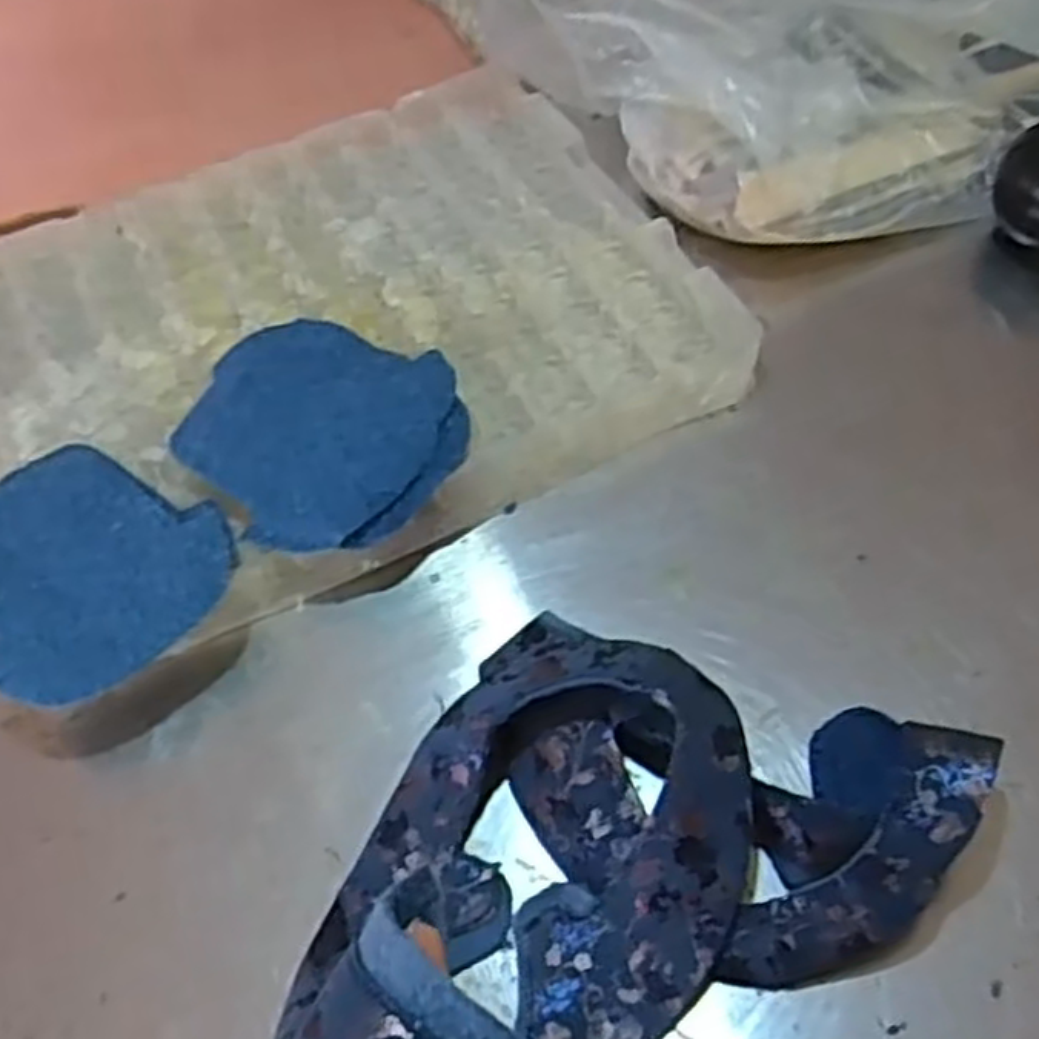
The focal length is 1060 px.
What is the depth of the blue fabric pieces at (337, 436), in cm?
59.6
